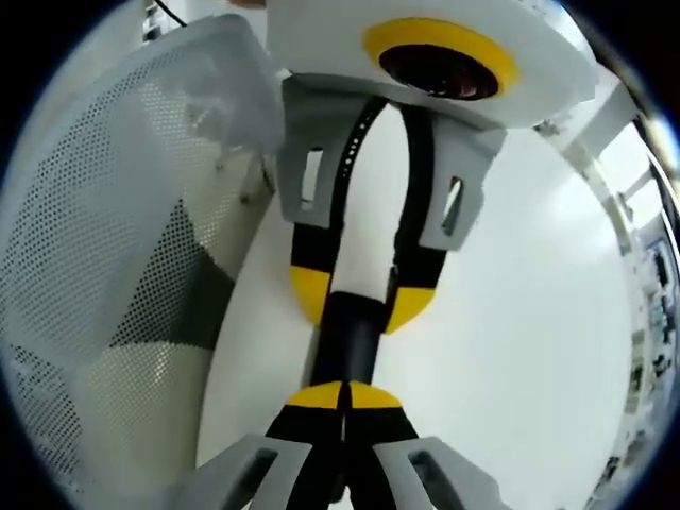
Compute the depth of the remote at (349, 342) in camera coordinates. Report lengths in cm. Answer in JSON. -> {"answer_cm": 13.1}
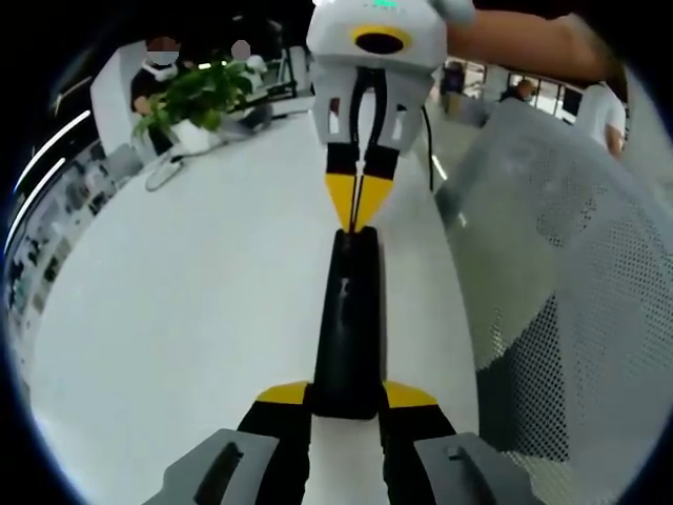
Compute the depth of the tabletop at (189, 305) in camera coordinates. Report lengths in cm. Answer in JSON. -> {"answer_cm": 16.5}
